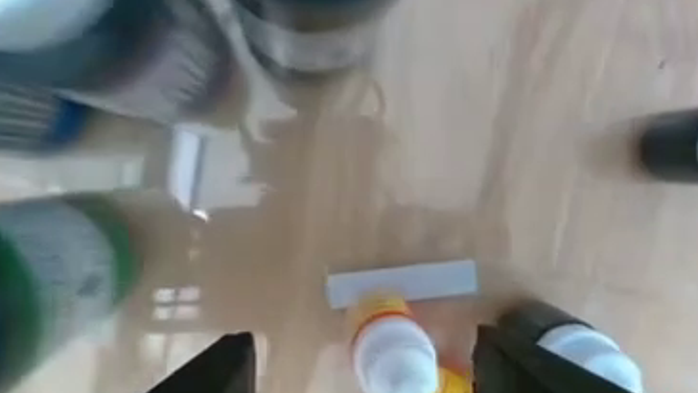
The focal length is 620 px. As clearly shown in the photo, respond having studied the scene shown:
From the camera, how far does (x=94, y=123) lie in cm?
15.4

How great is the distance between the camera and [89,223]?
0.131 meters

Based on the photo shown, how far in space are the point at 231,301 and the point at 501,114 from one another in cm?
8.4

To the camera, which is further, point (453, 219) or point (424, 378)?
point (453, 219)

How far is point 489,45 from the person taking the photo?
16.1 cm

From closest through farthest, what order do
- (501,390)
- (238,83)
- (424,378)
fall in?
(501,390)
(424,378)
(238,83)

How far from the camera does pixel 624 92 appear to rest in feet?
0.538

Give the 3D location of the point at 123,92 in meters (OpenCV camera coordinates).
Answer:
(-0.036, -0.016, 0.097)

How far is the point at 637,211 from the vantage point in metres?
0.166

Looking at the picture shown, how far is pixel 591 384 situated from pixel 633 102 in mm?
104

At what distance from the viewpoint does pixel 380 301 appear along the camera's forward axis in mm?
159

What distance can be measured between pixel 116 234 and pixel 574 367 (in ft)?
0.338

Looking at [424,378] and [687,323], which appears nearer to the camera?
[424,378]

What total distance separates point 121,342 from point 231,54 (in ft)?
0.261

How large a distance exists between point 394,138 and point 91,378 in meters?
0.101

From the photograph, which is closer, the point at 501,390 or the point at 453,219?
the point at 501,390

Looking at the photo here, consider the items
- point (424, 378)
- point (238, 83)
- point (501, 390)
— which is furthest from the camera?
point (238, 83)

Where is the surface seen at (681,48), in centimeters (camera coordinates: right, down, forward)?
(8.3, -3.7, 16.5)

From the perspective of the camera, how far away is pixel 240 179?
15.7 cm

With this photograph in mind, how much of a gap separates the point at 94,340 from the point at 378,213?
0.082 metres

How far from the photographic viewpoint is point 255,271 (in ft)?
0.522

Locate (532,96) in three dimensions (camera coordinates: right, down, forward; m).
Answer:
(0.046, -0.025, 0.162)

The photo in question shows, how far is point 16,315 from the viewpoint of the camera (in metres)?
0.090
